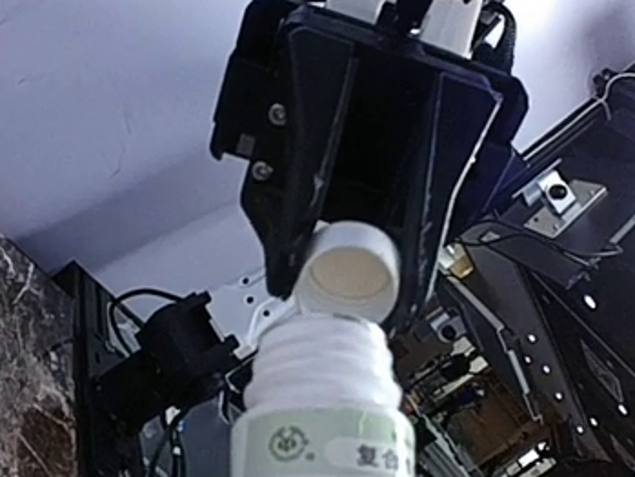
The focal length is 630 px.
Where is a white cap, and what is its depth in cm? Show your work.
Location: (348, 277)
Opposite edges: (305, 262), (399, 277)
Span in pixels = √((399 − 305)² + (277 − 262)²) = 95 px
Physical span ≈ 2.2 cm
Depth = focal length × physical span ÷ span in pixels = 630 × 2.2 ÷ 95 = 14.6 cm
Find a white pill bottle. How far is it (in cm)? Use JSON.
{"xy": [322, 441], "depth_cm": 8.0}
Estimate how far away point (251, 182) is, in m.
0.207
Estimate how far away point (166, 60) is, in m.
0.658
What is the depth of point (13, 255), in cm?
58.9
